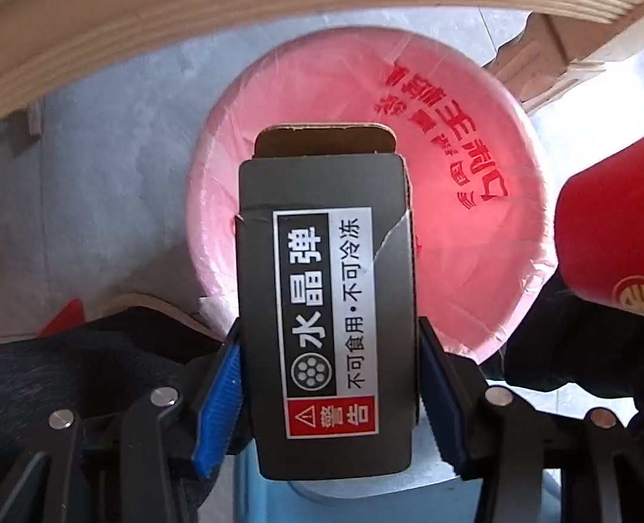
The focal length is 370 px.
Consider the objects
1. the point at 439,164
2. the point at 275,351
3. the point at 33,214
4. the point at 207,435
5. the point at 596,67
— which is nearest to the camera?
the point at 207,435

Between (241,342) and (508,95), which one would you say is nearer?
(241,342)

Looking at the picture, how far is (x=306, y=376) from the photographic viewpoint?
104 mm

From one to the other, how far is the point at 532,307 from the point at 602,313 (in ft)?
0.33

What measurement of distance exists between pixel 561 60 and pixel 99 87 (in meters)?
0.64

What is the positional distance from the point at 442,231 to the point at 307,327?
316mm

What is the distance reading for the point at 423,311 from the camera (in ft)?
1.09

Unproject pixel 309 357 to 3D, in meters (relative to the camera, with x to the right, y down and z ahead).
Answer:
(-0.004, 0.028, 0.104)

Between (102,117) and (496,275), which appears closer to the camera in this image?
(496,275)

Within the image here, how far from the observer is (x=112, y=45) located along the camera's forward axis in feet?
0.41

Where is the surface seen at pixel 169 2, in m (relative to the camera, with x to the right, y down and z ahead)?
(-0.062, -0.102, 0.111)

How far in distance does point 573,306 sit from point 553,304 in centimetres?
3.1

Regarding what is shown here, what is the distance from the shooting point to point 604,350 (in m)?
0.26

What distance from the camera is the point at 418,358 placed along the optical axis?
0.10 m

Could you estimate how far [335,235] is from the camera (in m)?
0.10

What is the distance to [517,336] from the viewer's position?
36.6cm

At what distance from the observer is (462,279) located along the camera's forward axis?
1.040 ft
